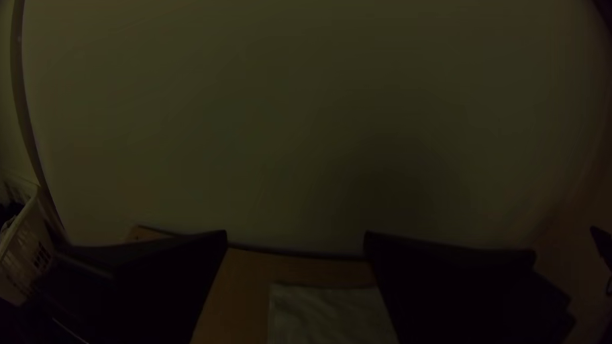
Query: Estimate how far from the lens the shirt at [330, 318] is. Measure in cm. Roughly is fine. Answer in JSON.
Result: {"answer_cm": 32}
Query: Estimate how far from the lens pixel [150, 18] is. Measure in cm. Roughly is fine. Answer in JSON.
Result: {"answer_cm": 19}
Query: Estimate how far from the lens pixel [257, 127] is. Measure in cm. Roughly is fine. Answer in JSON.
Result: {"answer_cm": 29}
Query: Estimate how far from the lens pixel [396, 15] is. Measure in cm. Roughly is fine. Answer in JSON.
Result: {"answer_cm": 22}
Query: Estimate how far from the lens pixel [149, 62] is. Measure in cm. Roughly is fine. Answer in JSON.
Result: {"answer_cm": 22}
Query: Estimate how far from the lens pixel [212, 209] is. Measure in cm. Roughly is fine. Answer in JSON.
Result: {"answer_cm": 37}
